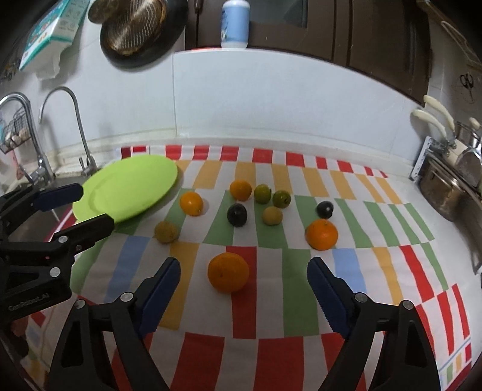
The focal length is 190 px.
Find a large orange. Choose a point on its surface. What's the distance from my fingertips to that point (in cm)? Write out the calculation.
Where the fingertips would meet: at (245, 257), depth ≈ 12.9 cm
Large orange: at (228, 272), depth ≈ 16.3 cm
Forward = object depth - fingertip depth = 16.3 - 12.9 = 3.4 cm
Right of the fingertips ≈ -1.5 cm
Down from the fingertips ≈ 2.4 cm
Straight-line distance = √(forward² + right² + down²) = √(3.4² + (-1.5)² + 2.4²) = 4.4 cm
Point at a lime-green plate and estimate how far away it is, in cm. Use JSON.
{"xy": [126, 187], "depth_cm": 30.1}
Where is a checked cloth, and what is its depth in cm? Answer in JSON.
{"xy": [265, 345], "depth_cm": 13.4}
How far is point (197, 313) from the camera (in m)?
0.156
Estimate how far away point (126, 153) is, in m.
0.399
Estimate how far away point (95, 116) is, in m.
0.345
